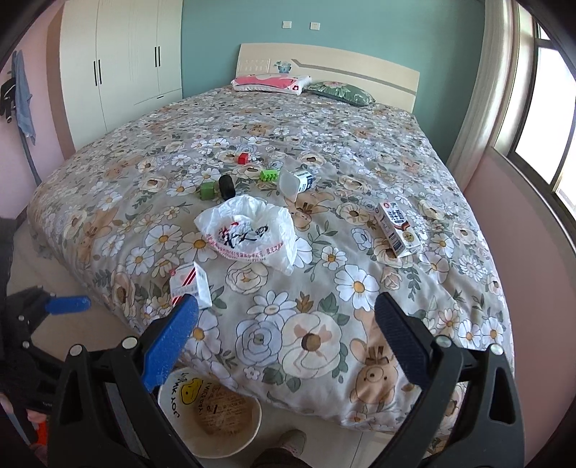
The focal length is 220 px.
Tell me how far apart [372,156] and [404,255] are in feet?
1.559

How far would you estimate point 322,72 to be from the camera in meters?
1.622

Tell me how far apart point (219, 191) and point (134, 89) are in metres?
2.287

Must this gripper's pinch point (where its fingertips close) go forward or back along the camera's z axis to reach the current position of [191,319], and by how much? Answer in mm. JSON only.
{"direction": "back", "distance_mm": 20}

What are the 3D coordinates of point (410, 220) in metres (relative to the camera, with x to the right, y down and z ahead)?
(0.301, -0.037, 0.471)

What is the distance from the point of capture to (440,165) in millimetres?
803

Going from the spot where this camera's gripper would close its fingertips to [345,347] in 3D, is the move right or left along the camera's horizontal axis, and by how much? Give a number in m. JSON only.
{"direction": "right", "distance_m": 0.080}

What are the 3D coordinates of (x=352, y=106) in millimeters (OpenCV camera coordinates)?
(519, -1011, 1454)

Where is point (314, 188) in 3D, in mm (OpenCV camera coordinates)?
(69, -115, 529)

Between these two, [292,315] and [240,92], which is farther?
[240,92]

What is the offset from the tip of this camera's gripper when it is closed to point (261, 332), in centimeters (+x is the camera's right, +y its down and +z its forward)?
(-3.2, 9.0, 14.2)

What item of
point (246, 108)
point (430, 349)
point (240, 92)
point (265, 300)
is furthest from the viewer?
point (240, 92)

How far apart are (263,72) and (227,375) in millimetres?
2368

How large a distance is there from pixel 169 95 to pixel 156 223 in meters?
2.643

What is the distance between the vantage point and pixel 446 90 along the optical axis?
129.9 centimetres

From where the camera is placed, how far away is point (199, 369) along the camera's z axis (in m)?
0.282

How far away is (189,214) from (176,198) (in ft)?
0.233

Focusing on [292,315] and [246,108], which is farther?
[246,108]

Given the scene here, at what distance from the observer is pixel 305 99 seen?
54.90 inches

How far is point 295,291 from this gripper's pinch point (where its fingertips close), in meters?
0.188

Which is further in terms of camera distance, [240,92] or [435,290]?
[240,92]

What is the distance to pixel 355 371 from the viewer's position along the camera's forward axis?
0.246 m

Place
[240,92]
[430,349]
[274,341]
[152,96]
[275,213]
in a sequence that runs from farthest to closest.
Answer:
[152,96] > [240,92] > [275,213] > [274,341] > [430,349]

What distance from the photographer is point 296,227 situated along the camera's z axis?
0.417m

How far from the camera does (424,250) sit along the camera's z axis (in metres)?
0.417

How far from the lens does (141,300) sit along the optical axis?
300mm

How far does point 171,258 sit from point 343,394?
335 mm
